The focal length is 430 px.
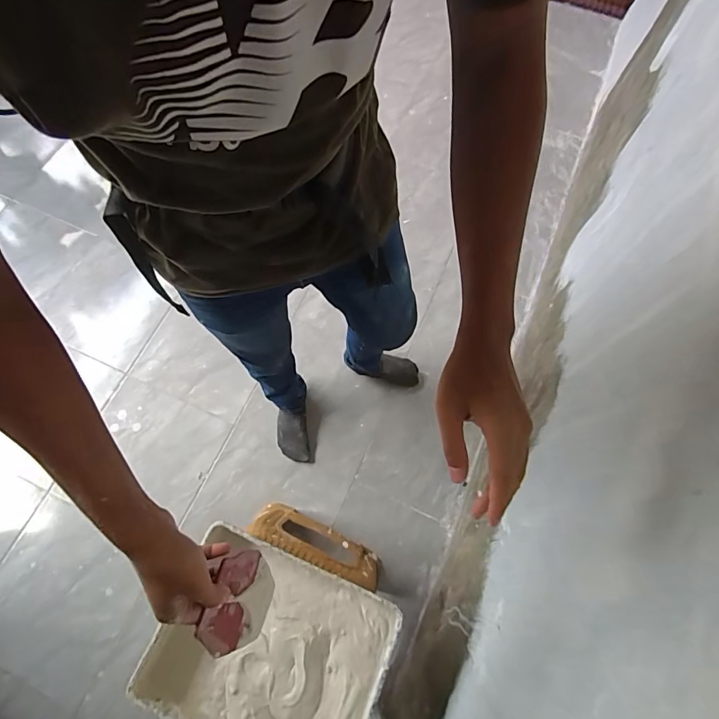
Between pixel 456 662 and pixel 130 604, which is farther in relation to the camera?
pixel 130 604

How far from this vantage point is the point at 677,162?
75.7 centimetres

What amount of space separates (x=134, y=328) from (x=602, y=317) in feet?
4.334

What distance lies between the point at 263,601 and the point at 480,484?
0.774 metres

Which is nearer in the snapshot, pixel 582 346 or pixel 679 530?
pixel 679 530

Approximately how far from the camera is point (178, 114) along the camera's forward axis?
0.906 feet

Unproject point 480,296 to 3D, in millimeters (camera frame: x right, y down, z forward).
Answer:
(104, -54, 377)

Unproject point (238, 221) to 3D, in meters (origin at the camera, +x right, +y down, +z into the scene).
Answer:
(-0.128, -0.144, 0.444)

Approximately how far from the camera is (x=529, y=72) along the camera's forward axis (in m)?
0.342

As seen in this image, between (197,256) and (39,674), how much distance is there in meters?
1.179

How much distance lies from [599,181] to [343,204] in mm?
1112

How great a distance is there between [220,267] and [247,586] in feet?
1.172

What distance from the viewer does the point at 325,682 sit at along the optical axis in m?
0.676

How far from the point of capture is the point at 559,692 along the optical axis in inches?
18.73

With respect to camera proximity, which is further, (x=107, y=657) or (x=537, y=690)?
(x=107, y=657)

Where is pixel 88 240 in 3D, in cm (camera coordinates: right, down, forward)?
(-97.8, -42.7, 149.2)

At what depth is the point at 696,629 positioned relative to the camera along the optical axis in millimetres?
345

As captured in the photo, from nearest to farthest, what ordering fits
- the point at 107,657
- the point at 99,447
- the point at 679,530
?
the point at 99,447
the point at 679,530
the point at 107,657

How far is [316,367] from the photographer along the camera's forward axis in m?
1.356

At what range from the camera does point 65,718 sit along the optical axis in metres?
0.965

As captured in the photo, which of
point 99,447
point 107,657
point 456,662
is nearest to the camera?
point 99,447

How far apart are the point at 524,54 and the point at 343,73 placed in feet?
0.508

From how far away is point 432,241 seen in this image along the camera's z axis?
1583mm
